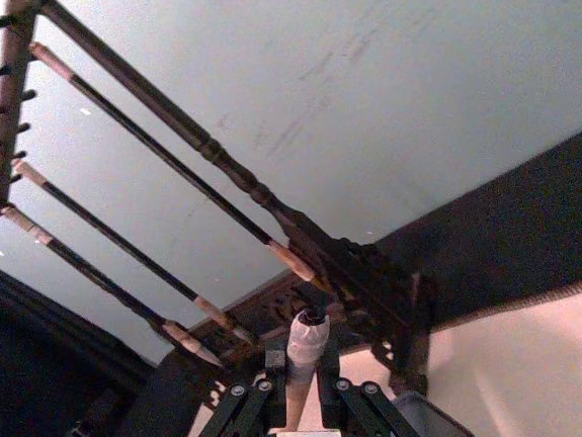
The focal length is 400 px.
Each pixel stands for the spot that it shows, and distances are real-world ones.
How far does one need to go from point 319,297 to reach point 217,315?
3.87 inches

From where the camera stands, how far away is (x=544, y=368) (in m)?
0.207

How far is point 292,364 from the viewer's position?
150mm

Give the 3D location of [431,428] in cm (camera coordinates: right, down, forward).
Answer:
(6.8, 10.1, 19.1)

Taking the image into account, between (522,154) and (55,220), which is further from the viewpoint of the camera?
(55,220)

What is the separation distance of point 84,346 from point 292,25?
955 mm

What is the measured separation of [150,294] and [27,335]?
0.408 m

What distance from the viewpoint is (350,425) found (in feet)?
0.426

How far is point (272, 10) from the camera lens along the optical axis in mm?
334

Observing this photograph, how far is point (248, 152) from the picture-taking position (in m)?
0.447

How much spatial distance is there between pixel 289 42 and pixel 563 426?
0.323 m

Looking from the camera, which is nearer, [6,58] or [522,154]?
[6,58]

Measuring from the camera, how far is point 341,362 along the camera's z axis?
35.4 cm

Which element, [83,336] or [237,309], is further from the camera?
[83,336]

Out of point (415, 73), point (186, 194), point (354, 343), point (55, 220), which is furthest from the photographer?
point (55, 220)

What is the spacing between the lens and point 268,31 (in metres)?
0.347

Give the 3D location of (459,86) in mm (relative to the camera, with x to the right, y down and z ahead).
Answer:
(136, -107, 325)

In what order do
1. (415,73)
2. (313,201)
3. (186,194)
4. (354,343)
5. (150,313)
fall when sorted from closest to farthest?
(415,73), (354,343), (150,313), (313,201), (186,194)

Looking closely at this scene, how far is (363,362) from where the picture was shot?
0.329 m

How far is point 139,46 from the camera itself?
0.399 m

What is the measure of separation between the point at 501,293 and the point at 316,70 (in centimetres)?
23.5

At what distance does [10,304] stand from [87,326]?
0.595 ft

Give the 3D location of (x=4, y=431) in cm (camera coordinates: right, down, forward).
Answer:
(-61.2, 45.6, 82.3)
